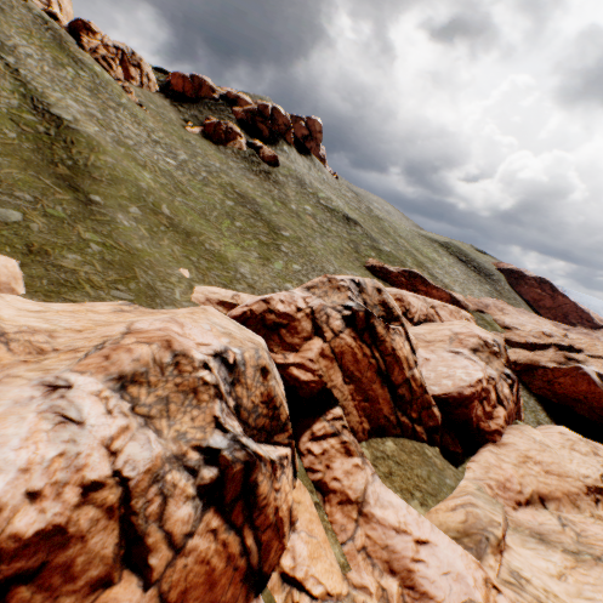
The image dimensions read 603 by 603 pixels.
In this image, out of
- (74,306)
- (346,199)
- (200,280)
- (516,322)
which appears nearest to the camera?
(74,306)

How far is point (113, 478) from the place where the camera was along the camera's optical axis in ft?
33.1

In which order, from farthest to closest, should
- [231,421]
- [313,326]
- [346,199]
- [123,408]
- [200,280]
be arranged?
[346,199], [200,280], [313,326], [231,421], [123,408]

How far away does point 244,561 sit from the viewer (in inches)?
506

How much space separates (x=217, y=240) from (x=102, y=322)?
1937 cm

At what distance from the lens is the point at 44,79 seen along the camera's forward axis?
39.0m

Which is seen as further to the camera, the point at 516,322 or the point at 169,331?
the point at 516,322

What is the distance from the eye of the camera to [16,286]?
1995 centimetres

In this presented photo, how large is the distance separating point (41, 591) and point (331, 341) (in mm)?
17997

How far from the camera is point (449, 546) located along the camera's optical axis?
57.1ft

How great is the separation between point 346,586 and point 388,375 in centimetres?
1327

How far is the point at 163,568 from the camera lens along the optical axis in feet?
32.8

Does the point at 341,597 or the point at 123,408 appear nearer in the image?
the point at 123,408

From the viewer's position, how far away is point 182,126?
5830cm

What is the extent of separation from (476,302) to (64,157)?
56204mm

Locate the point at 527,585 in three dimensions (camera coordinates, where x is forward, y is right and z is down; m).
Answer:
(17.55, 11.00, 13.82)

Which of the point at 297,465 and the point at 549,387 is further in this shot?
the point at 549,387

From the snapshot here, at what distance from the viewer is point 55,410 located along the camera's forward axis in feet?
34.5

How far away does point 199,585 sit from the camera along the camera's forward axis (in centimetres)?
1094

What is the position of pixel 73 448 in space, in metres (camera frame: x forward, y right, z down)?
(9.61, -5.55, 3.61)

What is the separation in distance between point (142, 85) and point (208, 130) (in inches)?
448

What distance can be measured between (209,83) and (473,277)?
60082 millimetres

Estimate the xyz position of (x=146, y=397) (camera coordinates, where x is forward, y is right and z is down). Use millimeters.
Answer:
(12409, -4883, 3062)
